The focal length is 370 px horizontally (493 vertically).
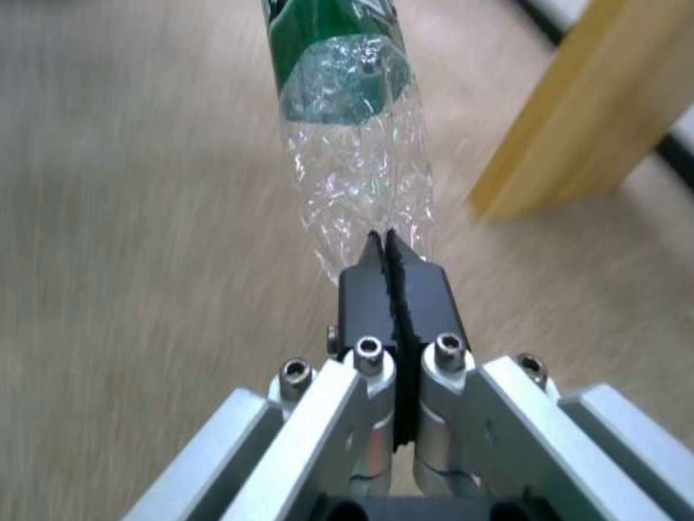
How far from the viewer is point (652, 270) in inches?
16.24

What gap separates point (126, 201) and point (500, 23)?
0.713 m

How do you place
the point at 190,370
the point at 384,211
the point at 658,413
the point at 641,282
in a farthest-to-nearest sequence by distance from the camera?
the point at 641,282
the point at 658,413
the point at 190,370
the point at 384,211

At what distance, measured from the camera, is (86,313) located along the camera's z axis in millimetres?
183

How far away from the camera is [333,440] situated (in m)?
0.071

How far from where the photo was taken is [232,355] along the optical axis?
0.660 ft

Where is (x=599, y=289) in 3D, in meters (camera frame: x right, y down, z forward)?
(0.247, 0.021, 0.350)

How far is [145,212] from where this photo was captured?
8.72 inches

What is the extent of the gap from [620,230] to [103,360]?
52.3cm

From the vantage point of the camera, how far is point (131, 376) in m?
0.178

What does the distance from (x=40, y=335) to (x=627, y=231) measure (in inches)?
22.10

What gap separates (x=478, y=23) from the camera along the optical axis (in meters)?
0.636

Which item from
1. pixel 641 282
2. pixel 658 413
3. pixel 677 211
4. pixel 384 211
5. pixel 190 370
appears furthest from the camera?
pixel 677 211

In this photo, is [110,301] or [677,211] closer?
[110,301]

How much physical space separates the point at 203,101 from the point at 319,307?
0.157 metres

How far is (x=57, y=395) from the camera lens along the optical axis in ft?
0.537

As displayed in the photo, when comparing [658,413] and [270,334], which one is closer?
[270,334]

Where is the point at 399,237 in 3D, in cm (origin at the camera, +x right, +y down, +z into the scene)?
(2.0, -0.7, 13.8)

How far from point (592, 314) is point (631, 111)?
185 mm

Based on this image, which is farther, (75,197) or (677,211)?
(677,211)

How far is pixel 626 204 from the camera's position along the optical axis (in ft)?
1.589

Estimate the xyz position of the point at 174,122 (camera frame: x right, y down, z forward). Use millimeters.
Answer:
(-125, -75, 263)
